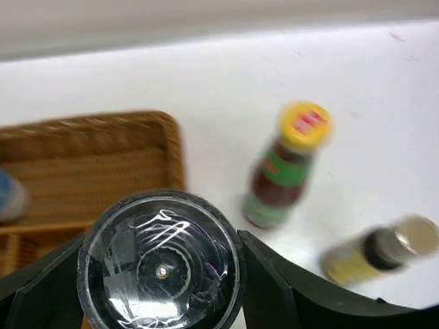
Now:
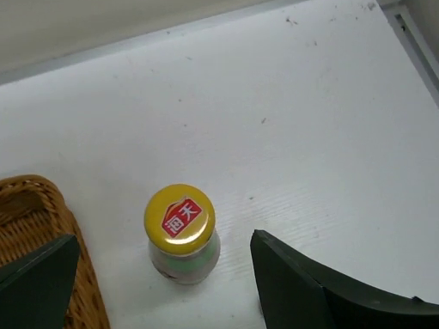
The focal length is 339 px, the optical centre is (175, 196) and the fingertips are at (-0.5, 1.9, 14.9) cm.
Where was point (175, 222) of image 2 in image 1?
[307, 126]
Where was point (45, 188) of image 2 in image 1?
[169, 122]
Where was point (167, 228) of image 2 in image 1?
[298, 128]
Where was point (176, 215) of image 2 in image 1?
[306, 121]
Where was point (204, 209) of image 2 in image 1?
[327, 121]
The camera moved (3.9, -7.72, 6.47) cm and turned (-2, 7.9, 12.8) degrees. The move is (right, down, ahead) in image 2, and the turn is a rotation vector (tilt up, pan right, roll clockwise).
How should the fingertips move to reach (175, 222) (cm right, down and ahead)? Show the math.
Match in image 1: (307, 126)
Lens distortion: small
Without the rotation = (307, 126) rotated by (2, -7.9, -12.8) degrees = (238, 95)
Parallax in y = 95 - 222 = -127 px
Pixels from centre = 95 - 196 = -101 px
Depth = (focal length * move down - pixels from centre * move ahead) / parallax = (339 * (-7.72) - (-101) * 6.47) / (-127) = (-2617.08 - (-653.47)) / (-127) = -1963.61 / (-127) = 15.5 cm
Right of the camera = (x - centre x) * depth / focal length = (175 - 175) * 15.5 / 339 = 0.0 cm
Down from the camera = (y - centre y) * depth / focal length = (222 - 196) * 15.5 / 339 = 1.2 cm
From the fingertips = (right, down, depth) - fingertips = (0.0, 1.2, 15.5) - (-0.5, 1.9, 14.9) = (0.5, -0.7, 0.6) cm
Between the fingers? maybe
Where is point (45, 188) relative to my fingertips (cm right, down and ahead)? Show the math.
Match in image 1: (169, 122)
Lens distortion: small
Without the rotation = (169, 122) rotated by (2, -7.9, -12.8) degrees = (104, 117)
Parallax in y = 117 - 188 = -71 px
Pixels from centre = 117 - 196 = -79 px
Depth = (focal length * move down - pixels from centre * move ahead) / parallax = (339 * (-7.72) - (-79) * 6.47) / (-71) = (-2617.08 - (-511.13)) / (-71) = -2105.95 / (-71) = 29.7 cm
Right of the camera = (x - centre x) * depth / focal length = (45 - 175) * 29.7 / 339 = -11.4 cm
Down from the camera = (y - centre y) * depth / focal length = (188 - 196) * 29.7 / 339 = -0.7 cm
From the fingertips = (right, down, depth) - fingertips = (-11.4, -0.7, 29.7) - (-0.5, 1.9, 14.9) = (-10.9, -2.6, 14.8) cm
Between the fingers? no
